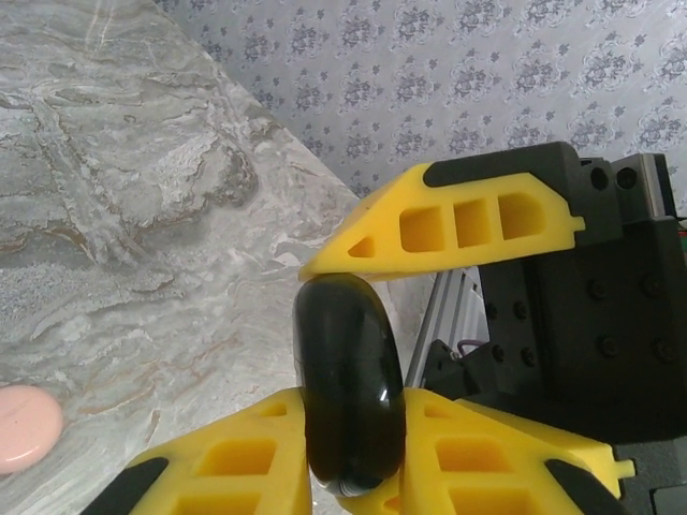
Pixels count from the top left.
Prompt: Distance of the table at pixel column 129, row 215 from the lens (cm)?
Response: 39.3 centimeters

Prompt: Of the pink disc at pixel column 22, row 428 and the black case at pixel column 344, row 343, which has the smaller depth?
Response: the black case

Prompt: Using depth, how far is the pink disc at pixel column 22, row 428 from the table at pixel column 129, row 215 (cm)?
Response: 20.4 centimeters

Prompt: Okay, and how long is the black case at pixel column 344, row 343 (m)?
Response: 0.039 meters

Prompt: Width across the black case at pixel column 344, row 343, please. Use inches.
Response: 0.7 inches

